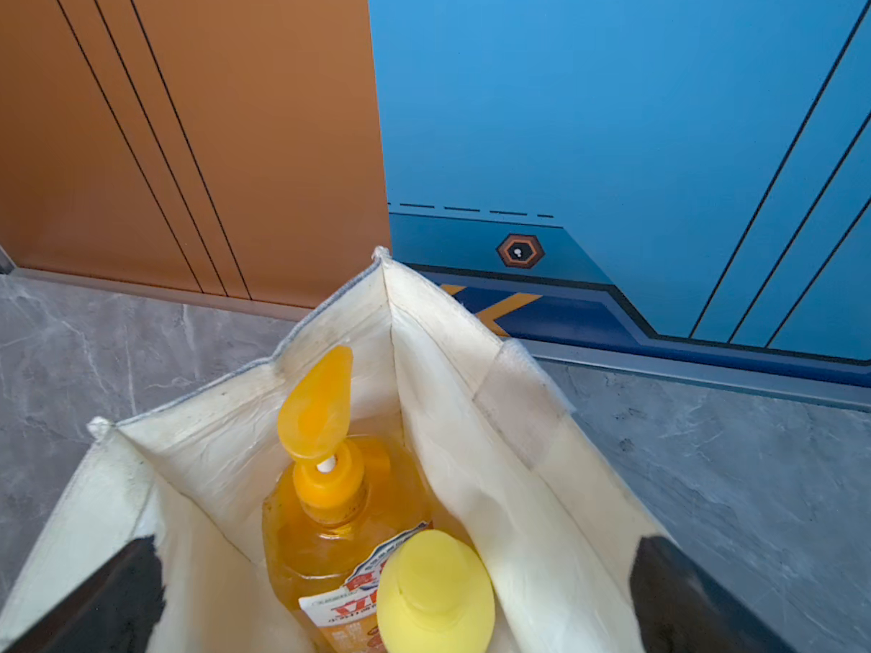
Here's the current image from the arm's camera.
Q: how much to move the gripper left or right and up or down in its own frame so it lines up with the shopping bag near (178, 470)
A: 10.6 cm left and 8.8 cm down
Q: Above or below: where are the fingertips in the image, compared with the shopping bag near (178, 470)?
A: below
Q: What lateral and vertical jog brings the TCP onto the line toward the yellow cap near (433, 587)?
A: 1.3 cm right and 8.8 cm down
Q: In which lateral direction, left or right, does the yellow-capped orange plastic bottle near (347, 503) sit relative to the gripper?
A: left
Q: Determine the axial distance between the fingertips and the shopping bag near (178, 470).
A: 10.7 cm
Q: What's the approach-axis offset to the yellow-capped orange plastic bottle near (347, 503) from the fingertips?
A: 10.1 cm
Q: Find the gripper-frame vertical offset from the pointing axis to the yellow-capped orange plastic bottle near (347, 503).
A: 10.0 cm down
